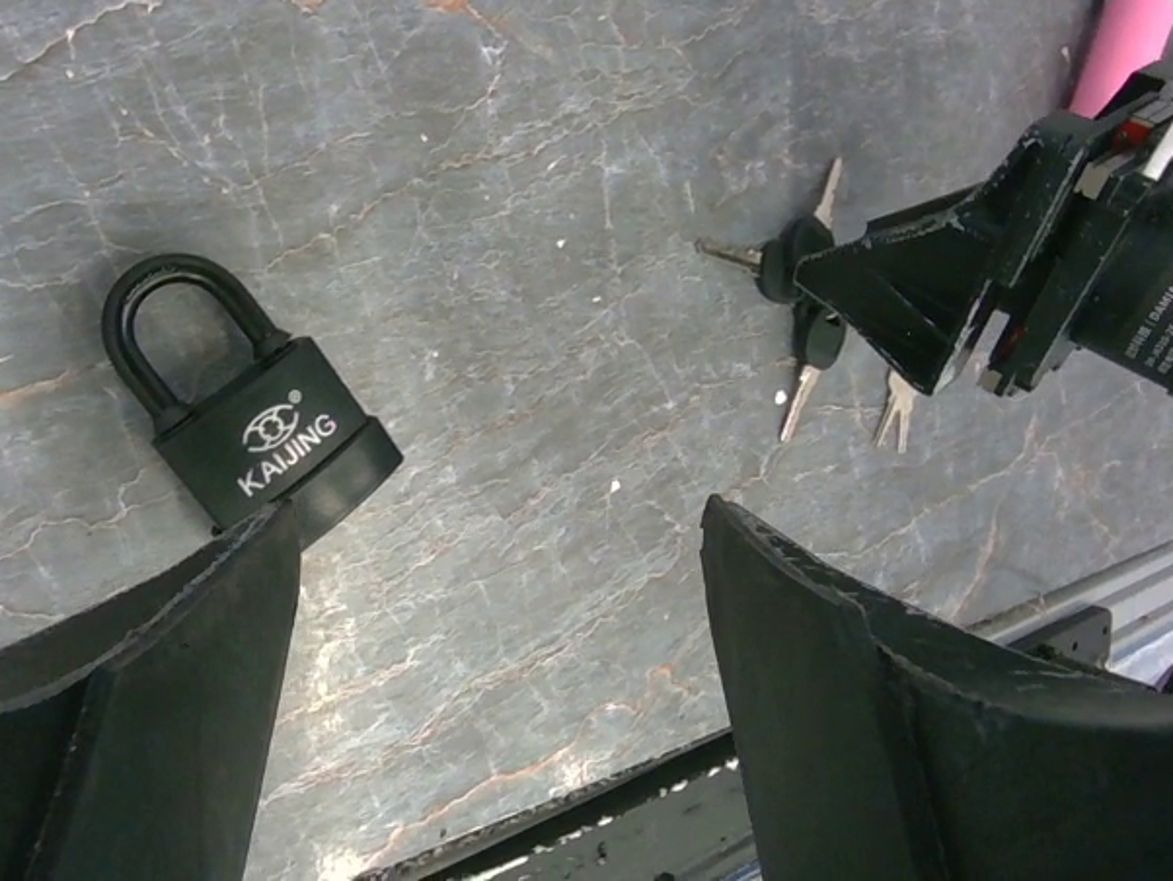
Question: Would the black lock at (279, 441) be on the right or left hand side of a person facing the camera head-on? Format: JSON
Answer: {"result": "right"}

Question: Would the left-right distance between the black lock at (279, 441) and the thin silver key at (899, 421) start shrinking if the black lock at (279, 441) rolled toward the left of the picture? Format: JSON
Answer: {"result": "no"}

